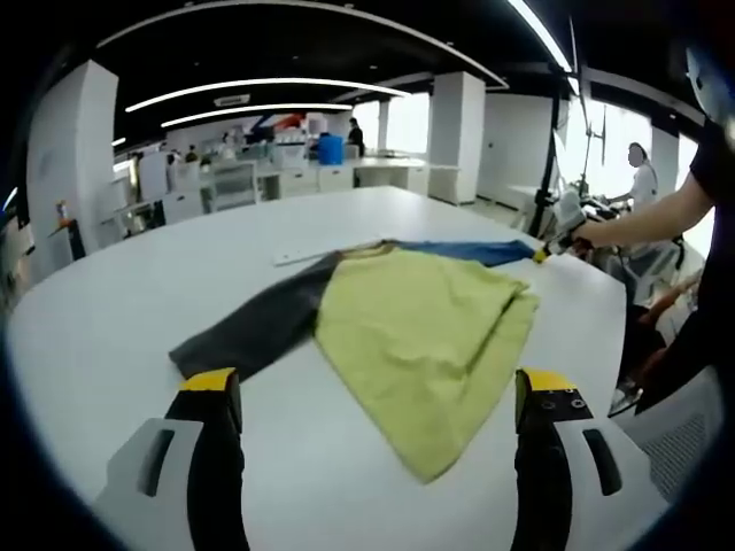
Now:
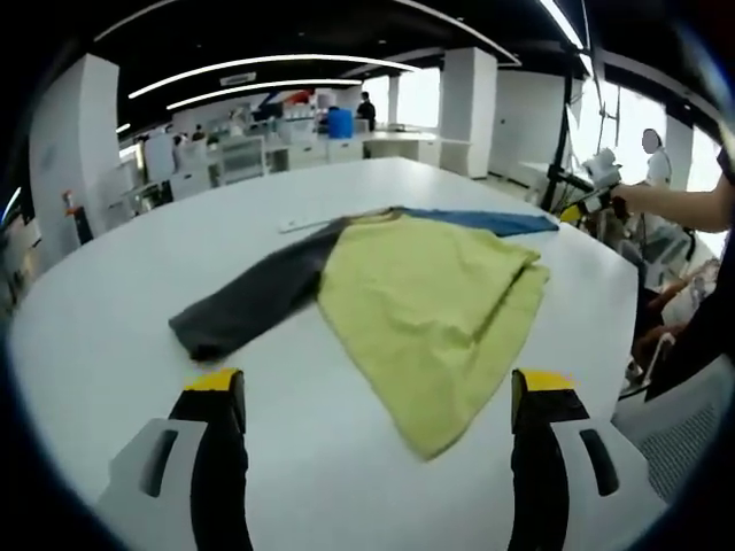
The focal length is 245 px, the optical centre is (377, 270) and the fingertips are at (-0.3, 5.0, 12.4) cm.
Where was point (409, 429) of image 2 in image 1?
[407, 456]
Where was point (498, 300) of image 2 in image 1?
[489, 331]
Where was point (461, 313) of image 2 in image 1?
[452, 347]
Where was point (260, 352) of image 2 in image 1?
[258, 388]
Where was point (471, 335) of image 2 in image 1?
[463, 367]
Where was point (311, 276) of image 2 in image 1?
[308, 313]
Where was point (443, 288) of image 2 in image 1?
[435, 322]
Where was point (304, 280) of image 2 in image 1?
[301, 317]
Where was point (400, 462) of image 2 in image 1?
[398, 485]
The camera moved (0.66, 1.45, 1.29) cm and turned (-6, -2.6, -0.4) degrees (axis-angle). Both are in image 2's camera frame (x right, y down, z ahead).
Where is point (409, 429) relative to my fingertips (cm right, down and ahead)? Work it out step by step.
Same point in image 1: (407, 456)
Lens distortion: too large to triangulate
Estimated depth ≈ 16.8 cm
Right of the camera ≈ 2.6 cm
Down from the camera ≈ 13.1 cm
From the fingertips = (right, down, depth) − fingertips = (2.6, 13.1, 16.8) − (-0.3, 5.0, 12.4) = (2.9, 8.1, 4.4) cm
Is that point where the fingertips would close? no
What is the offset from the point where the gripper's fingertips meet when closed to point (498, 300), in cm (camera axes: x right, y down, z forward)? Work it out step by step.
Same point in image 1: (489, 331)
Lens distortion: small
Without the rotation = (489, 331) rotated by (6, 2.6, 0.4) degrees = (500, 306)
Disparity in y = 306 − 300 = 6 px, too small to triangulate
Estimated depth ≈ 28.2 cm
Right of the camera ≈ 15.4 cm
Down from the camera ≈ 3.8 cm
From the fingertips = (right, down, depth) − fingertips = (15.4, 3.8, 28.2) − (-0.3, 5.0, 12.4) = (15.7, -1.2, 15.8) cm
Is that point where the fingertips would close? no
